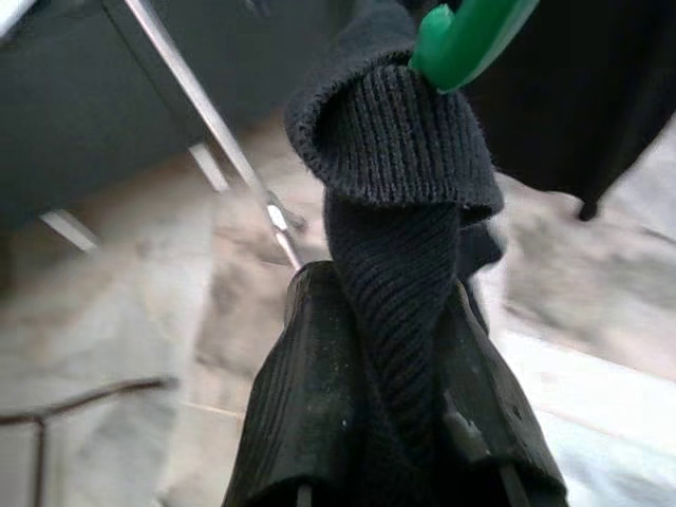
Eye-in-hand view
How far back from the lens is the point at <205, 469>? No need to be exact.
77 cm
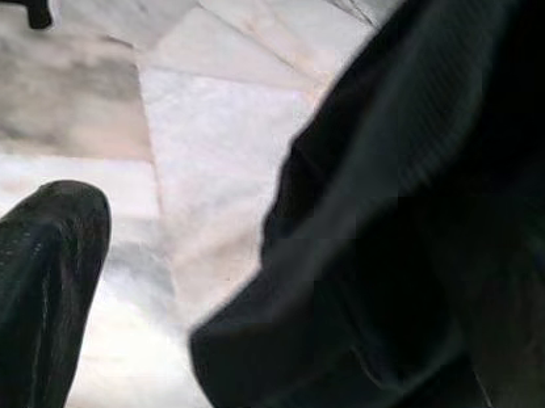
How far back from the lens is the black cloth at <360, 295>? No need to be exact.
10 cm
